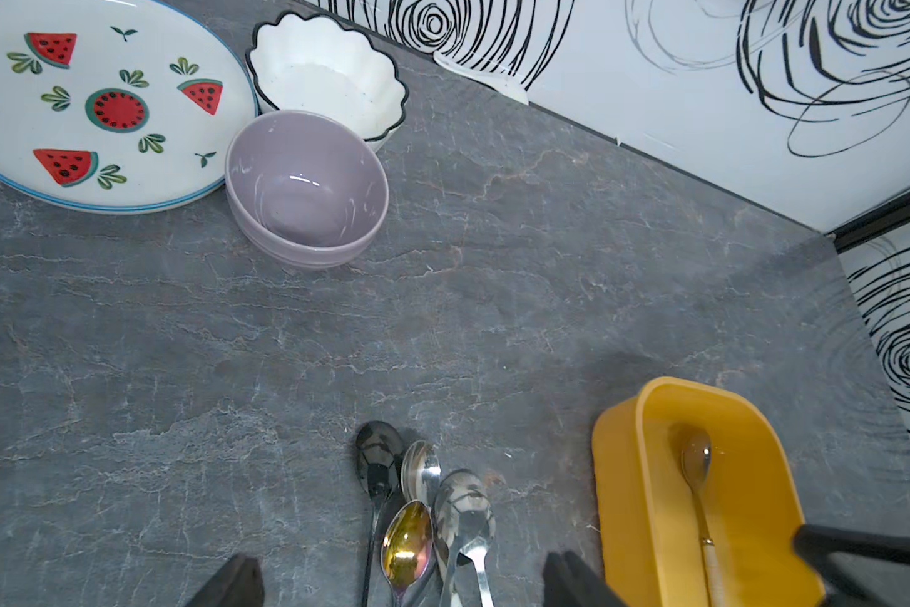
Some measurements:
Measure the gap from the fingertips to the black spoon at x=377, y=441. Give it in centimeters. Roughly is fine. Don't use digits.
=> twenty-one centimetres
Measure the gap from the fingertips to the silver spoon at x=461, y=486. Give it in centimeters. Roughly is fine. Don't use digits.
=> twenty-four centimetres
